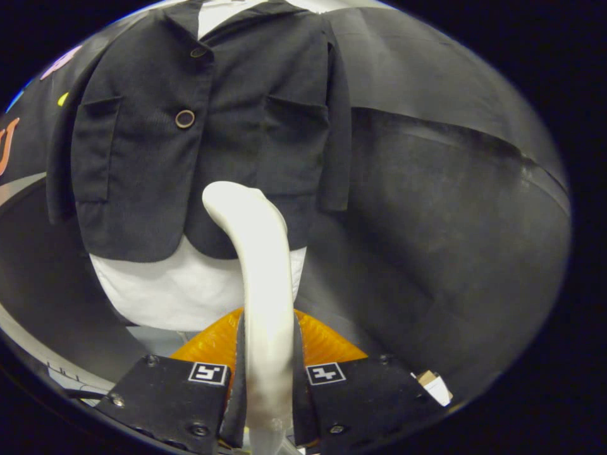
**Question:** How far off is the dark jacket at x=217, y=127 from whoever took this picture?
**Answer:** Looks like 18.2 centimetres.

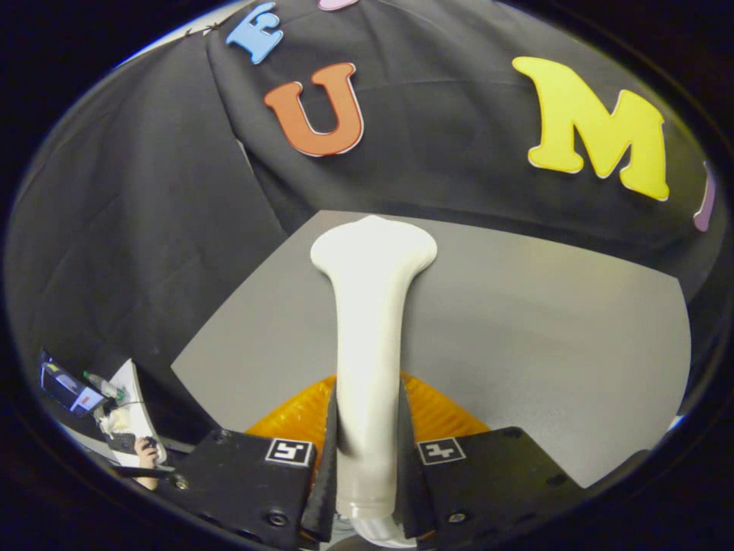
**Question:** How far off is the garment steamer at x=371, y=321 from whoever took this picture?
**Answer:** Looks like 13.6 centimetres.

